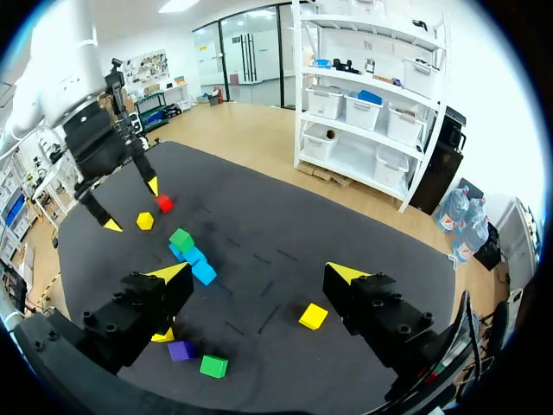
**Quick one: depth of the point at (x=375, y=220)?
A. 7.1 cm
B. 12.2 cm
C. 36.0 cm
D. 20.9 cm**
C.

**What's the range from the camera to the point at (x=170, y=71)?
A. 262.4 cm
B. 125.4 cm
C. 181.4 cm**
A.

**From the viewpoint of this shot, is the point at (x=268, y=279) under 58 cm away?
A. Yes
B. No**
A.

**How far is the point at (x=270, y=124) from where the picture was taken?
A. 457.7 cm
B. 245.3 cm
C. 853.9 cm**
B.

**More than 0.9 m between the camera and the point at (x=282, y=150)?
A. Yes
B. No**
A.

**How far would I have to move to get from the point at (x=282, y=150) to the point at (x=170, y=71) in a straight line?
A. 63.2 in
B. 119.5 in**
B.

